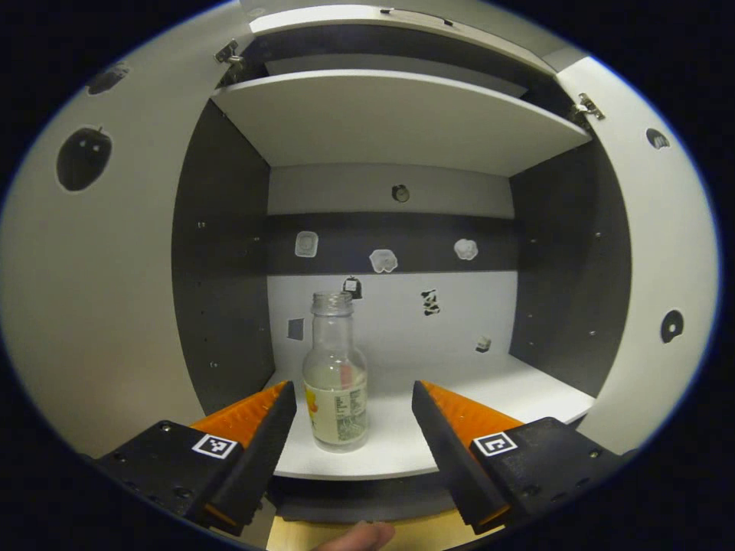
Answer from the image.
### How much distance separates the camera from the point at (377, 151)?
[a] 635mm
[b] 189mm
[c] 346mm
c

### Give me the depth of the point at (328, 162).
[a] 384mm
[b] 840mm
a

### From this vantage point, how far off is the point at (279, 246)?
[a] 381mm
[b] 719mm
a

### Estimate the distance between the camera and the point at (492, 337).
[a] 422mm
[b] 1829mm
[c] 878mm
a

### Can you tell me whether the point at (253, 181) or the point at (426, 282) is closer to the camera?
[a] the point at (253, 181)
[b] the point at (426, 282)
a

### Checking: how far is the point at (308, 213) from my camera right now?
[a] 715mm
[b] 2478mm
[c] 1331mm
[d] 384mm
d

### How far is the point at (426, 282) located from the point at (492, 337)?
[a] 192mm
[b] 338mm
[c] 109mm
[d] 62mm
a

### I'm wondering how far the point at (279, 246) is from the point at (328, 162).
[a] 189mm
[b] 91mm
a

